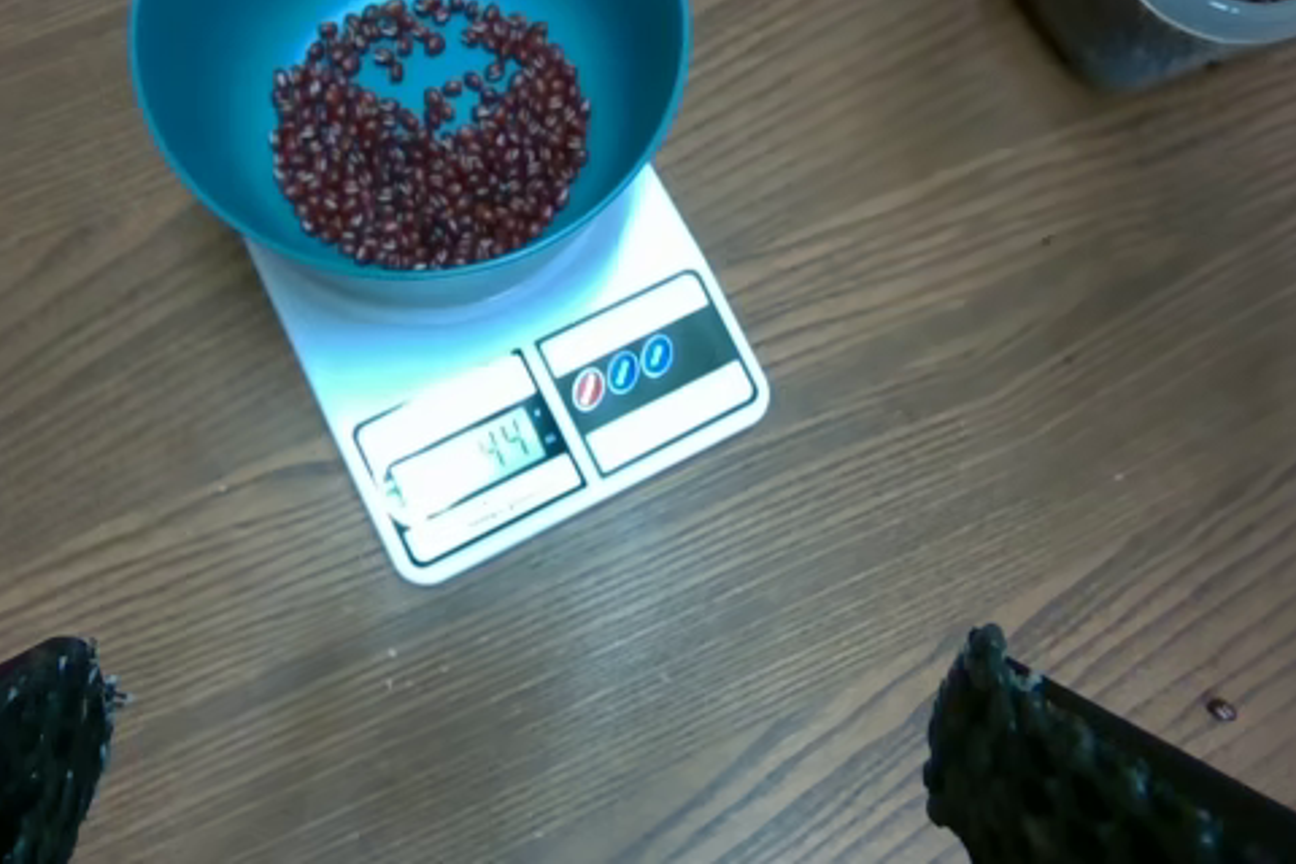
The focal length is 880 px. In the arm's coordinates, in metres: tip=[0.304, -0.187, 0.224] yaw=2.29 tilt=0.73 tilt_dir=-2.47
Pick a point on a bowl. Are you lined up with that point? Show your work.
Bowl: pixel (211, 82)
Where the gripper would land, going straight down: (502, 645)
Gap right in the picture ≈ -0.102 m
Gap up in the picture ≈ 0.180 m
Picture right, in the arm's axes = (cos(yaw), sin(yaw)) = (cos(2.29), sin(2.29)) = (-0.659, 0.752)
Picture up, in the arm's axes = (-sin(yaw), cos(yaw)) = (-0.752, -0.659)
Move = gap right × picture right + gap up × picture up = -0.102 × (-0.659, 0.752) + 0.180 × (-0.752, -0.659) = (-0.068, -0.195) m
Goal = tip + move = (0.304, -0.187) + (-0.068, -0.195) = (0.236, -0.382) m
Length of the move = √((-0.068)² + (-0.195)²) = 0.207 m
Lined up (within 0.02 m)? 0.207 ≥ 0.02, so no
